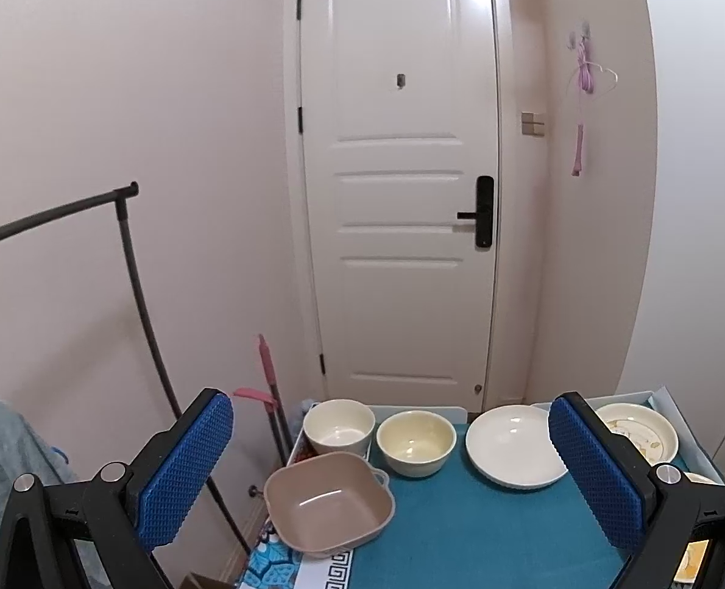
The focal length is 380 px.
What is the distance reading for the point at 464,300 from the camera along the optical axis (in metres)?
1.508

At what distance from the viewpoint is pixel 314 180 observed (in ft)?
4.712

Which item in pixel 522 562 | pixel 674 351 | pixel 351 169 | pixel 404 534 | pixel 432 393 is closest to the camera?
pixel 522 562

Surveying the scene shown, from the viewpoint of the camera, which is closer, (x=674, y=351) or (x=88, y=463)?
(x=88, y=463)

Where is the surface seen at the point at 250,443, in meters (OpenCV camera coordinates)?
(-0.373, 0.480, 1.115)

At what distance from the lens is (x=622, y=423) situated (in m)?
0.534

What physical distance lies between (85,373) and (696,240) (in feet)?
3.911

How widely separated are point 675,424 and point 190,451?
0.750m

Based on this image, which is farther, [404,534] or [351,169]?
[351,169]

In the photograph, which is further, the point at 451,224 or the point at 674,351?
the point at 451,224

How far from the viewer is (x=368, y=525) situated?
1.466 feet

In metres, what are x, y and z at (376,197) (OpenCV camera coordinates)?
(0.050, -0.378, 1.420)

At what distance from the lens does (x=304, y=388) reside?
65.05 inches

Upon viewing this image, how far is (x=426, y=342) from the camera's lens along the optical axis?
63.63 inches

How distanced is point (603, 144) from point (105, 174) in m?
1.107

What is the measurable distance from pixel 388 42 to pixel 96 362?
4.459 ft

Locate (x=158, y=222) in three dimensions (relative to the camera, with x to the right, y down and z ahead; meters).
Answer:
(-0.451, -0.159, 0.726)

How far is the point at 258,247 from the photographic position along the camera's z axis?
1.209 meters

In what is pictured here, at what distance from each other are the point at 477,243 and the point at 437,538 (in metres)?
1.169

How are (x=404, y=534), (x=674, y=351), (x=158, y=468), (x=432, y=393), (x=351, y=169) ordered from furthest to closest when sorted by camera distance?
(x=432, y=393) > (x=351, y=169) > (x=674, y=351) > (x=404, y=534) > (x=158, y=468)

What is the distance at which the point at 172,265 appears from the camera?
782mm

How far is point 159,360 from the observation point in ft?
1.731

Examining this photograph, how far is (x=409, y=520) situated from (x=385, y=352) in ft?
4.010
